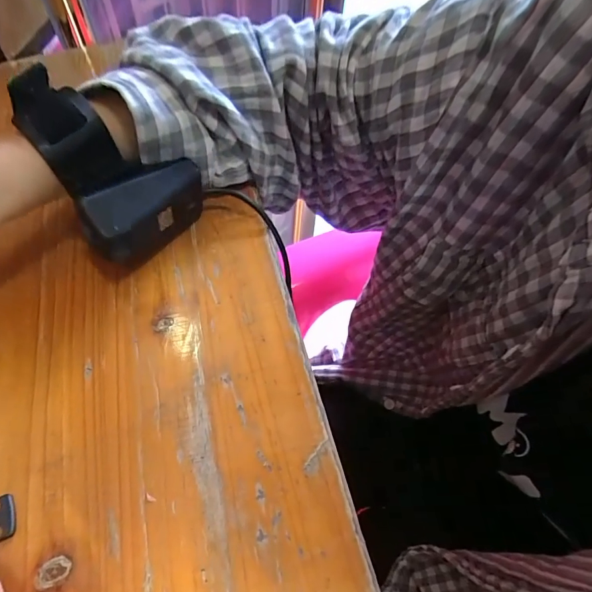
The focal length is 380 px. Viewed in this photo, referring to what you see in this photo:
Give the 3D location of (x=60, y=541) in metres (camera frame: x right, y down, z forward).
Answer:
(-0.098, 0.102, 0.134)

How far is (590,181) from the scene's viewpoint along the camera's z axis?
0.20 meters

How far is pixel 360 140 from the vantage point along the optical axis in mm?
263

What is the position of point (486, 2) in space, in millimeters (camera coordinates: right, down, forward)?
(84, -132, 208)

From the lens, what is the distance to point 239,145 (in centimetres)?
23.5

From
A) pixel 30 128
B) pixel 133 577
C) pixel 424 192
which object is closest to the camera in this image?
pixel 133 577

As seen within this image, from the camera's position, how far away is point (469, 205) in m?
0.25

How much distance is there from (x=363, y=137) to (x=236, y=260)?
11.7cm

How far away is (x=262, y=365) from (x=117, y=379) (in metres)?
0.07

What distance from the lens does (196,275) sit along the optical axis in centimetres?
21.6

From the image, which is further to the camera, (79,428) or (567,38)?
(567,38)

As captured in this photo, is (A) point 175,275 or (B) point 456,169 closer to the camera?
(A) point 175,275

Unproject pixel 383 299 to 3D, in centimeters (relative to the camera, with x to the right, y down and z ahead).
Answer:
(7.4, 0.7, 35.9)

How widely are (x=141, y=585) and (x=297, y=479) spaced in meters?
0.07

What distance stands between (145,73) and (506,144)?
19.4cm

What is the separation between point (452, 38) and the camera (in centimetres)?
21.7

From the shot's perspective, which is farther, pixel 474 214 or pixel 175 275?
pixel 474 214

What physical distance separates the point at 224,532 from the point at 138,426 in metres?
0.06

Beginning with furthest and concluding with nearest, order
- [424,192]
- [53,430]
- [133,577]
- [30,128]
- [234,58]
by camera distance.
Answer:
[424,192]
[234,58]
[30,128]
[53,430]
[133,577]

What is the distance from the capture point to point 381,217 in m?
0.36

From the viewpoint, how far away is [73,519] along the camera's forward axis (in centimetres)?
13.9

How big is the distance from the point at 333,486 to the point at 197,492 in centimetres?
5.8

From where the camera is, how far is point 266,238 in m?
0.24
